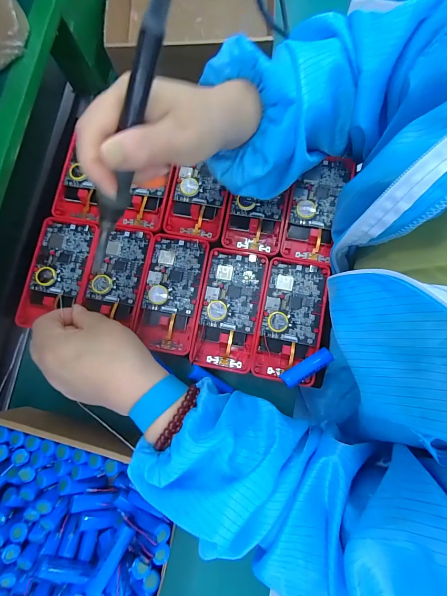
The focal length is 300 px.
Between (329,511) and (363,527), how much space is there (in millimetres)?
37

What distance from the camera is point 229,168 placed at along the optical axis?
0.28 metres

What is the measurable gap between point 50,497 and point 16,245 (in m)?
0.25

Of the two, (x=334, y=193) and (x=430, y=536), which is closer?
(x=430, y=536)

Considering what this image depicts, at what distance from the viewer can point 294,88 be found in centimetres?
21.8

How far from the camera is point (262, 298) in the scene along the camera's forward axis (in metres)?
0.31

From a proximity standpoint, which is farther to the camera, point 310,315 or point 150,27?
point 310,315

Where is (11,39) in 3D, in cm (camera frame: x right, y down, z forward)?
(-17.8, -21.7, 25.3)

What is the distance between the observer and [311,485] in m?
0.22

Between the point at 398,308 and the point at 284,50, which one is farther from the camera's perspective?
the point at 284,50

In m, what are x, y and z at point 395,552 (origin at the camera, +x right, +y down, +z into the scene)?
(0.097, 0.143, 0.170)

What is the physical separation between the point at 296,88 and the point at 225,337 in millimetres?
214

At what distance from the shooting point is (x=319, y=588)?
207 millimetres

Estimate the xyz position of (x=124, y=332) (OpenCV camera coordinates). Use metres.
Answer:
(-0.085, 0.029, 0.258)

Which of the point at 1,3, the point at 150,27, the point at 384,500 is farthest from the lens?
the point at 1,3

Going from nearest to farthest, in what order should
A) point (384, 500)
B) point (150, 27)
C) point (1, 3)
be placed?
point (150, 27), point (384, 500), point (1, 3)

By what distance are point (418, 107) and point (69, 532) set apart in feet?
1.51

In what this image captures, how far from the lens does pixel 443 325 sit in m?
0.18

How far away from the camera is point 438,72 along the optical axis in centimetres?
21.6

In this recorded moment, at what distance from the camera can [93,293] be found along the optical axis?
12.62 inches

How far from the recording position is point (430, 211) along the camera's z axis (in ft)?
0.58

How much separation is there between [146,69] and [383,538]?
29.4cm

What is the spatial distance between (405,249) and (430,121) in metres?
0.09
